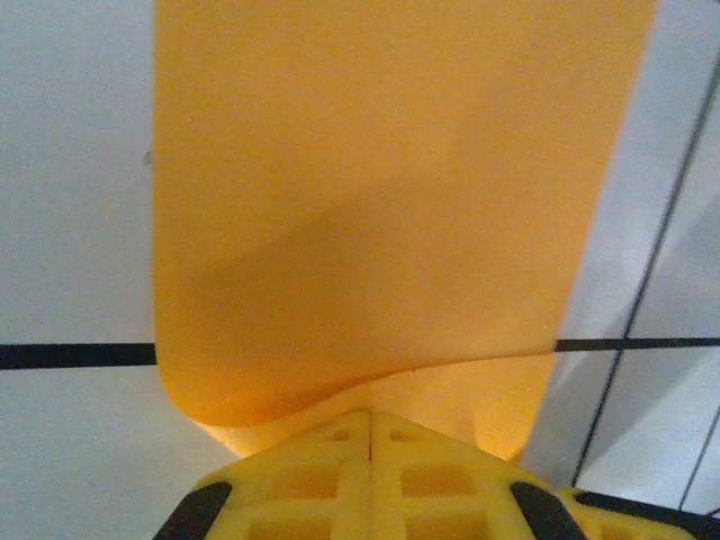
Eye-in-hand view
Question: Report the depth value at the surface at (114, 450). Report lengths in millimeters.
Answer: 74 millimeters.

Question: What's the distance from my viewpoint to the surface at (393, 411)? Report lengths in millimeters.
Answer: 100 millimeters.

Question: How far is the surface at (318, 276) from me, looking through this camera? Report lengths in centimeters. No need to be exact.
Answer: 8 centimeters.

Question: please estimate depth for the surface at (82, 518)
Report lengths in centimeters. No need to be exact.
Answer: 7 centimeters.

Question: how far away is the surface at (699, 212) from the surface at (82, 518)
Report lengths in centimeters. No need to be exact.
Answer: 18 centimeters.

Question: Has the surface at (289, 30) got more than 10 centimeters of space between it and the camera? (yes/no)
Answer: No.

